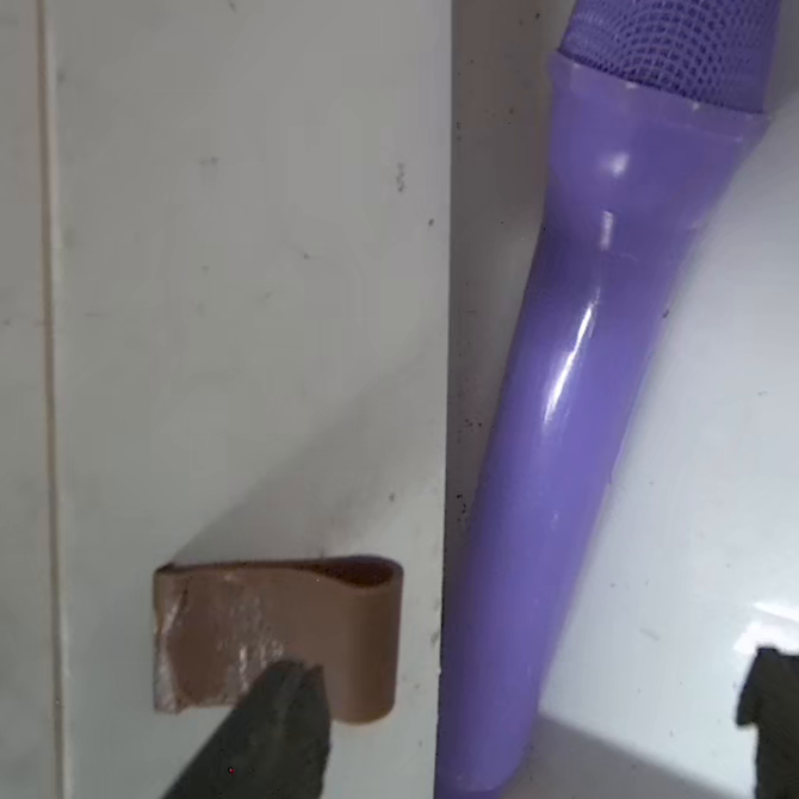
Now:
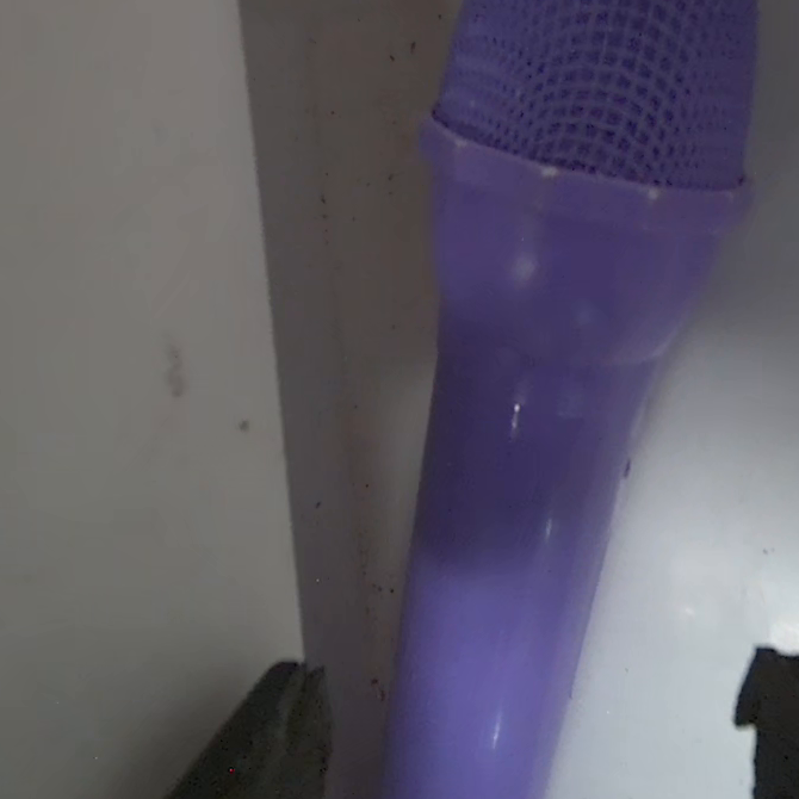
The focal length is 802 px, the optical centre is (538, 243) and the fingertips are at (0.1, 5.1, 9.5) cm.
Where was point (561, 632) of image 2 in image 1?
[606, 442]
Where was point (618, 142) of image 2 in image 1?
[677, 73]
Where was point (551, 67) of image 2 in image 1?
[638, 22]
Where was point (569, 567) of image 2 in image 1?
[618, 386]
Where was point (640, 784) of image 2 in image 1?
[654, 568]
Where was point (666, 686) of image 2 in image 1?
[677, 491]
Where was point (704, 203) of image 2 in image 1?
[730, 118]
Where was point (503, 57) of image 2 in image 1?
[609, 14]
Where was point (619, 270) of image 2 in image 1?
[671, 161]
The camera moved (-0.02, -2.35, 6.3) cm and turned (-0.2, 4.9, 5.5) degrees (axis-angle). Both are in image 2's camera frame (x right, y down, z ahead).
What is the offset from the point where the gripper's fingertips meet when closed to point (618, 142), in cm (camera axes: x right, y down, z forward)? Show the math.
Match in image 1: (677, 73)
Lens distortion: small, but non-square pixels can throw off triangulation
Estimated depth ≈ 10.3 cm
Right of the camera = (x − centre x) × depth / focal length = (618 − 538) × 10.3 / 802 = 1.0 cm
Down from the camera = (y − centre y) × depth / focal length = (142 − 243) × 10.3 / 802 = -1.3 cm
From the fingertips = (right, down, depth) − fingertips = (1.0, -1.3, 10.3) − (0.1, 5.1, 9.5) = (0.9, -6.4, 0.8) cm
Would the fingertips close on that exact spot? no
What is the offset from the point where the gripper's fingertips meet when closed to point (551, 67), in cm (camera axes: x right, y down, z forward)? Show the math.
Match in image 1: (638, 22)
Lens distortion: small, but non-square pixels can throw off triangulation
Estimated depth ≈ 10.4 cm
Right of the camera ≈ 0.2 cm
Down from the camera ≈ -2.1 cm
From the fingertips = (right, down, depth) − fingertips = (0.2, -2.1, 10.4) − (0.1, 5.1, 9.5) = (0.1, -7.2, 0.9) cm
Would the fingertips close on that exact spot? no
